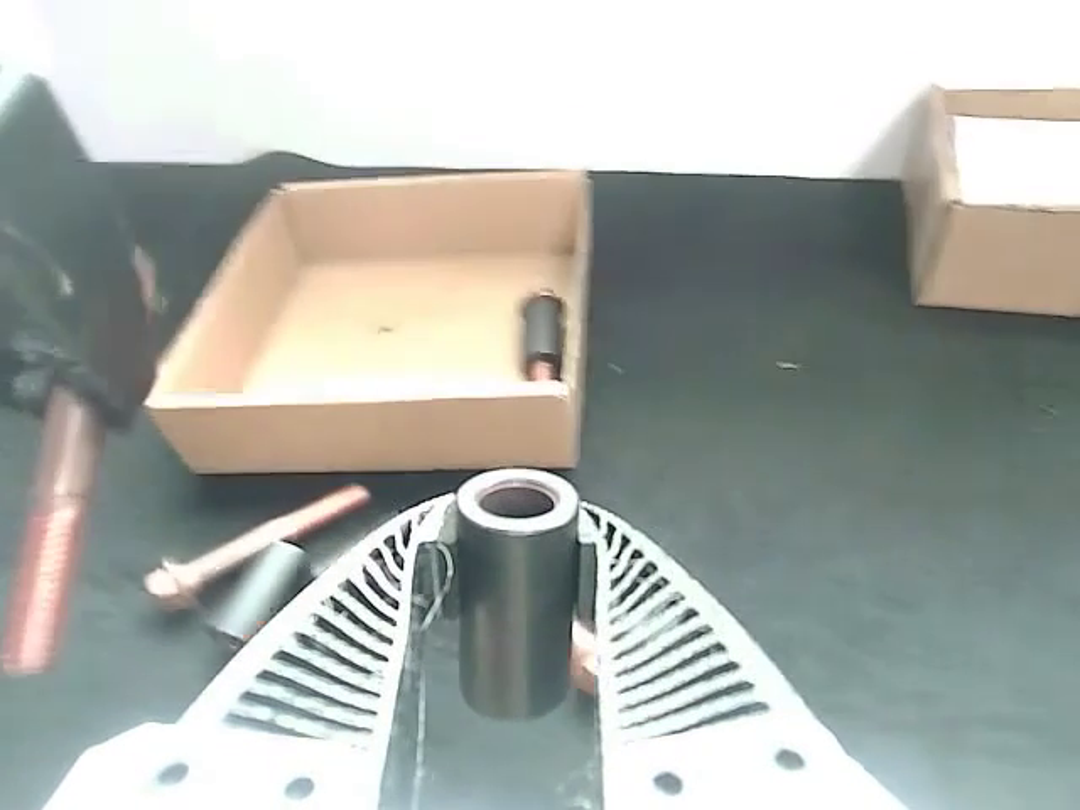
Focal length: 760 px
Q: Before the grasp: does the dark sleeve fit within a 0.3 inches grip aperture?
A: No.
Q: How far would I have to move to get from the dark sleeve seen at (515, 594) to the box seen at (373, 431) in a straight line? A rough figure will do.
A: 7 inches.
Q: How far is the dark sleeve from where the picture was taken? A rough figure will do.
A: 5 inches.
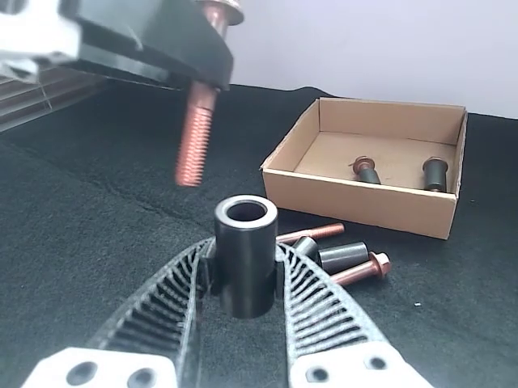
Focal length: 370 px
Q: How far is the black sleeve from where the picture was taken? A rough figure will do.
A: 4 inches.
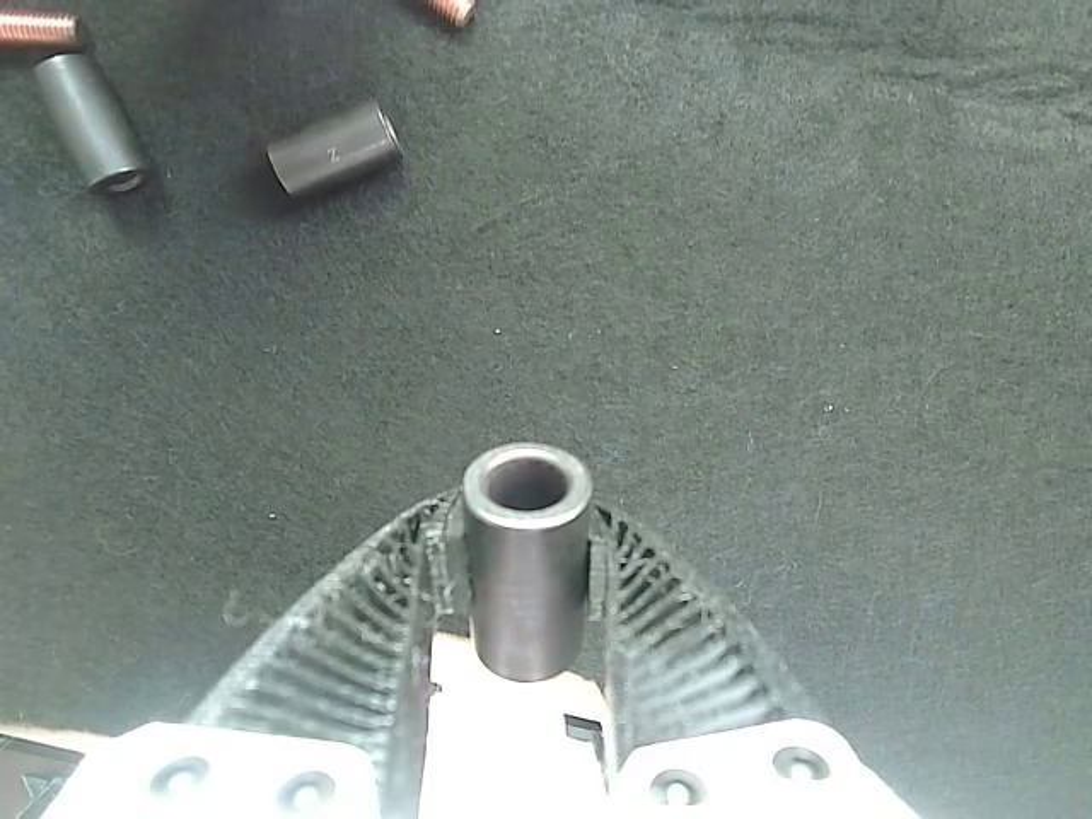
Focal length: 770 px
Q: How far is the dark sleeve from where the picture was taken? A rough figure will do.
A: 5 inches.
